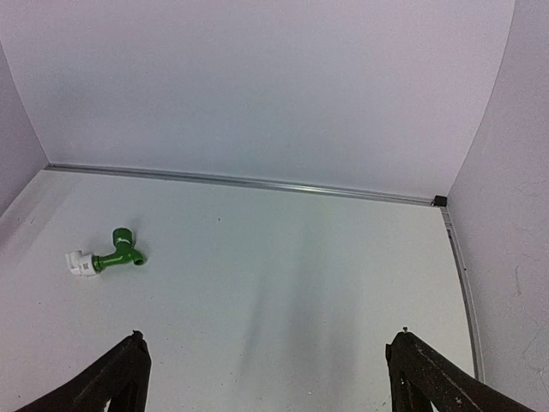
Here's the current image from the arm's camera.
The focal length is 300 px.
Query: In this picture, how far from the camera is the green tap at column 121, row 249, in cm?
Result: Roughly 48.1 cm.
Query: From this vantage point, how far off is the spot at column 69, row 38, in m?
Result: That's 0.478 m.
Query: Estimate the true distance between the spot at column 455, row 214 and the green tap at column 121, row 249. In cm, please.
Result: Roughly 68.2 cm.
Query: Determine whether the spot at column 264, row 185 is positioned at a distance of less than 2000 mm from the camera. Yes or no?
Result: Yes
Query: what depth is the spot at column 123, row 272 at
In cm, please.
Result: The spot at column 123, row 272 sits about 48.2 cm away.
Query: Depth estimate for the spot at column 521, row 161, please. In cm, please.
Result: Looks like 34.6 cm.
